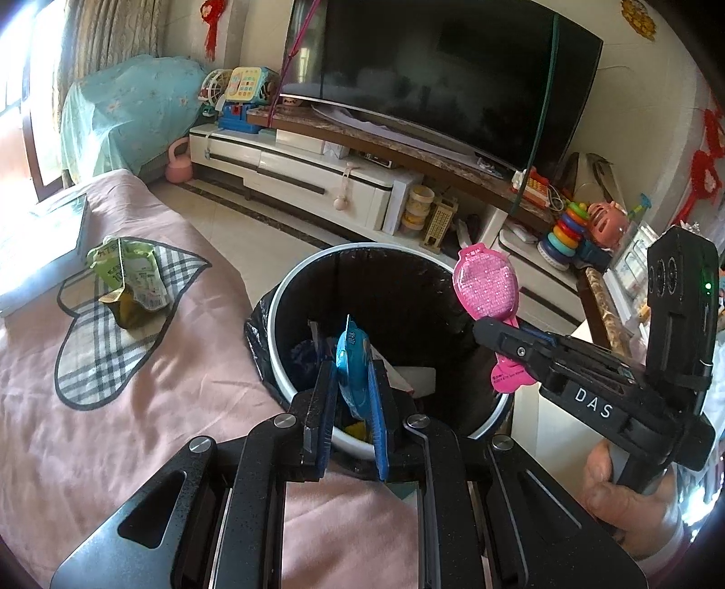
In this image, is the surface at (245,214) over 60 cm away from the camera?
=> yes
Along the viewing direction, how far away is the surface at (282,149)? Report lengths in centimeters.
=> The surface at (282,149) sits about 100.6 cm away.
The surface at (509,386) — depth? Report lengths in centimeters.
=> 14.9 cm or so.
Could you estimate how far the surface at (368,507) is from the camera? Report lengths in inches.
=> Roughly 5.3 in from the viewpoint.
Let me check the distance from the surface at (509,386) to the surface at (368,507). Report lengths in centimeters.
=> Best guess: 11.5 cm.
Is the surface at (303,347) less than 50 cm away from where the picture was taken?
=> yes
